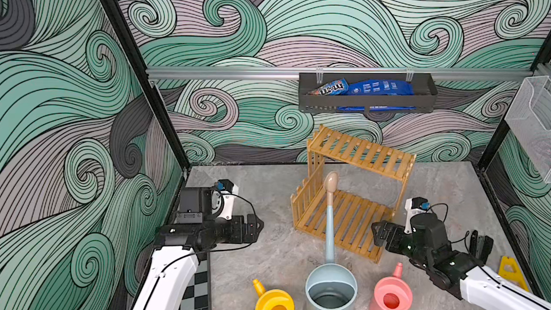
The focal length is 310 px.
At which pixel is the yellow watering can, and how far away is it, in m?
(275, 308), 0.764 m
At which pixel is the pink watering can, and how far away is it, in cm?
(391, 298), 79.5 cm
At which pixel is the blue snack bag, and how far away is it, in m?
(365, 86), 0.943 m
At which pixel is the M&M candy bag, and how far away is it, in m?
(339, 87), 0.934 m
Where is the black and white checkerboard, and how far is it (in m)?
(196, 304), 0.847 m
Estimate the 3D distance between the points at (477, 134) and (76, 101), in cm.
123.4
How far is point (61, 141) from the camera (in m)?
0.681
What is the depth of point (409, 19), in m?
0.867
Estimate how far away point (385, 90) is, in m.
0.933
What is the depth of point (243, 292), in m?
0.904
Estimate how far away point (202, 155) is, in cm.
125.1
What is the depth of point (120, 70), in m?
0.889
